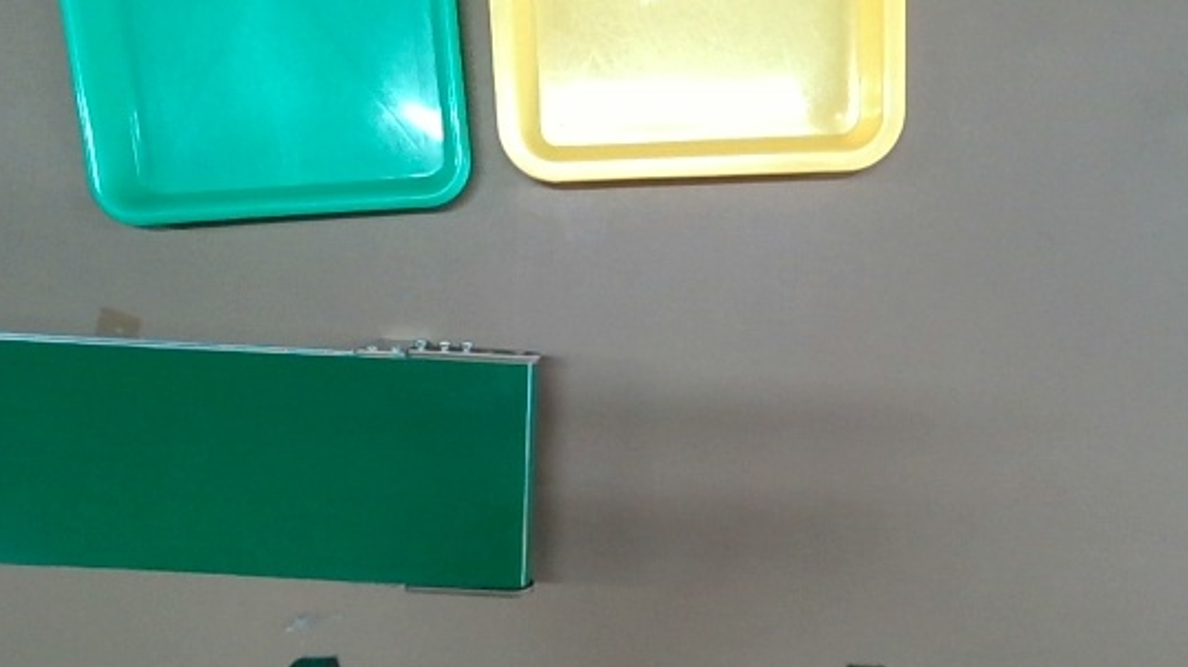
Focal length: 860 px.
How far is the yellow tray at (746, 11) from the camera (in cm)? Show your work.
True span ~ 26.5 cm
Opposite edges: (491, 11), (904, 11)
Span in the image = 904 - 491 = 413 px
Distance = focal length * true span / span in the image = 860 * 26.5 / 413 = 55.2 cm
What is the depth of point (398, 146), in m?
0.579
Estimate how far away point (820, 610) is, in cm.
63.4
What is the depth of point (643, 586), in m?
0.630
